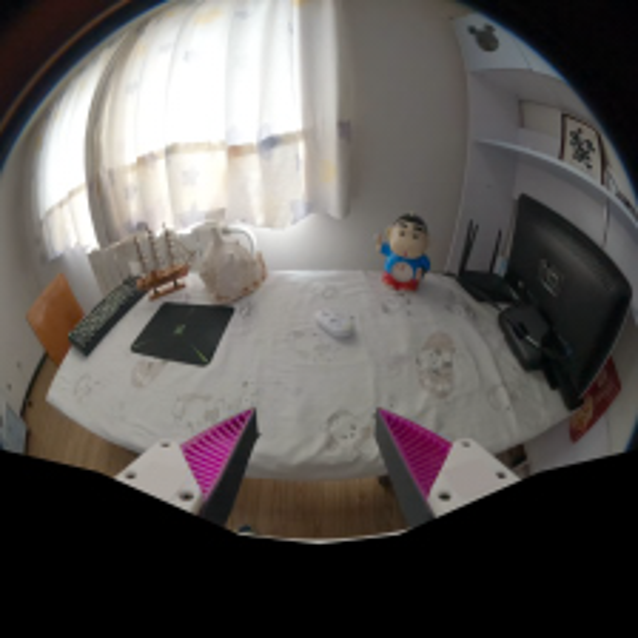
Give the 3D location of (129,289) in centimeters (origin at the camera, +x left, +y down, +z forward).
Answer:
(61.9, -9.4, 63.1)

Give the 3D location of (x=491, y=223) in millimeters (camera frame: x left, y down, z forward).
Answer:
(-754, -413, 838)

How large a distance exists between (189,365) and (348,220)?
77.3cm

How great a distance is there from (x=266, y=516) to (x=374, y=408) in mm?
922

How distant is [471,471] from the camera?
7.0 cm

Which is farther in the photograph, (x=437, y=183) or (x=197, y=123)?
(x=437, y=183)

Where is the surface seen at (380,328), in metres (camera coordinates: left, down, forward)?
(-0.148, 0.027, 0.593)

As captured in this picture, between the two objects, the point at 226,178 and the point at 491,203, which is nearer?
the point at 226,178

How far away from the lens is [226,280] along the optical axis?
0.626 meters

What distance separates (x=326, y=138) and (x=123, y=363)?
903mm

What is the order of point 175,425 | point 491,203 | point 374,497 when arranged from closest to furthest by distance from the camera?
point 175,425 → point 491,203 → point 374,497

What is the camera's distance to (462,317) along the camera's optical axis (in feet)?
2.075

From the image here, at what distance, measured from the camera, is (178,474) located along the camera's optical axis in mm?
70

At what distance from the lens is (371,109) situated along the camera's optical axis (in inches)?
25.01

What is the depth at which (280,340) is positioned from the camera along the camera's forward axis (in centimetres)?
55.5

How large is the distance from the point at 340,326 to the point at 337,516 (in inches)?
36.88

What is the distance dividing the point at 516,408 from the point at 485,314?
33.8cm

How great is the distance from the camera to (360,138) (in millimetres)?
716

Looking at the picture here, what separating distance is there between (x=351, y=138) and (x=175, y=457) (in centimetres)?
96.7

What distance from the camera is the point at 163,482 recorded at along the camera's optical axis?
6.2 centimetres

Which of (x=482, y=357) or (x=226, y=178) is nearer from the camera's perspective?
(x=482, y=357)

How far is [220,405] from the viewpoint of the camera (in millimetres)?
417

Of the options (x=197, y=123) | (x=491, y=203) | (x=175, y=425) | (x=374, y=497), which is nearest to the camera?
(x=175, y=425)
